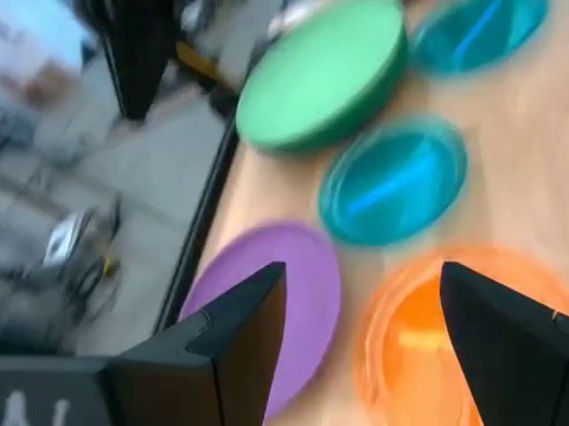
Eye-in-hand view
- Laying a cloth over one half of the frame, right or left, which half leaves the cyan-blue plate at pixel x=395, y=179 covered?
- Right.
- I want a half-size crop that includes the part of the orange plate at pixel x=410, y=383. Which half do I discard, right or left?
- Left.
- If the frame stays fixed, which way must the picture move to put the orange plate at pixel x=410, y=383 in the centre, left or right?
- Left.
